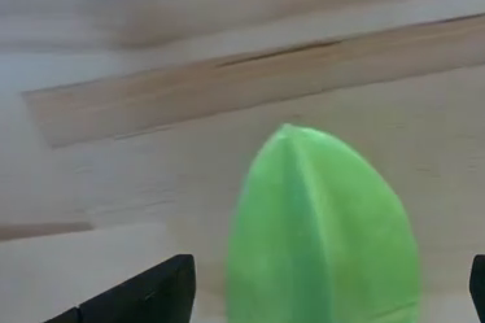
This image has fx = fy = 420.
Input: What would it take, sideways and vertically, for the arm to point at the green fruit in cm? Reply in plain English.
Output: I'd say 0.6 cm to the left and 0.8 cm up.
